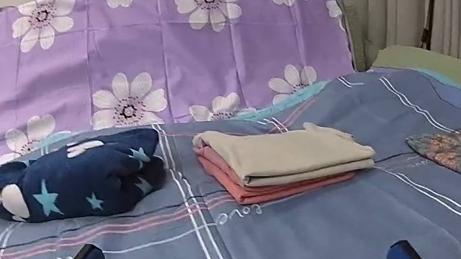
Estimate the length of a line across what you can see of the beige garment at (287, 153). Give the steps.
True size ≈ 23.9 cm
Edge pixels: (223, 159), (370, 147)
Size in the image = √((370 - 223)² + (159 - 147)²) = 147 px
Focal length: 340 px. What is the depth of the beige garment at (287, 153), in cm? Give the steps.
Distance = focal length · true size / size in the image = 340 · 23.9 / 147 = 55.3 cm
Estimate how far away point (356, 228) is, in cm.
40.5
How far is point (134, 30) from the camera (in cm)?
103.9
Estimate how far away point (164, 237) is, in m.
0.415
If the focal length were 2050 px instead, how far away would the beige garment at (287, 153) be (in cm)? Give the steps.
Distance = focal length · true size / size in the image = 2050 · 23.9 / 147 = 333.3 cm
